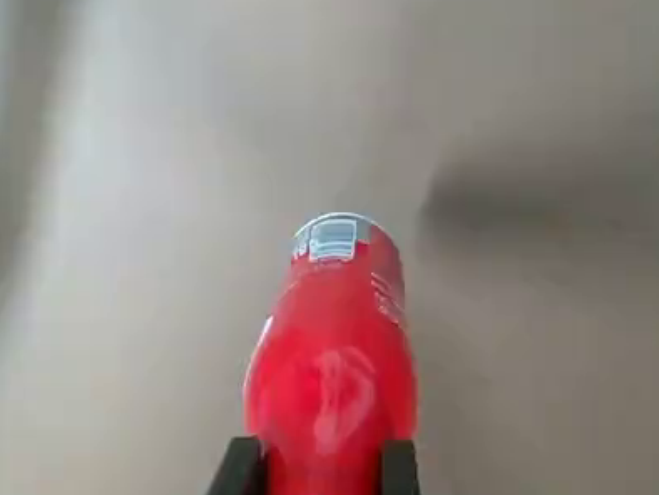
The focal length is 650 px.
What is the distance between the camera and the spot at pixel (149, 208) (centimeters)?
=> Maybe 37.3 centimeters.
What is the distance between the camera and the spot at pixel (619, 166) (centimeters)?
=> Maybe 33.4 centimeters.
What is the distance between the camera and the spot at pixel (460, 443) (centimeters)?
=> Maybe 39.2 centimeters.
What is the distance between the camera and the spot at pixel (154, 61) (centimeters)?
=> Maybe 34.8 centimeters.
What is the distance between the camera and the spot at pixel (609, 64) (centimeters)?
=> Maybe 32.0 centimeters.
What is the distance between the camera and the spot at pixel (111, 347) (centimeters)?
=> Maybe 40.2 centimeters.
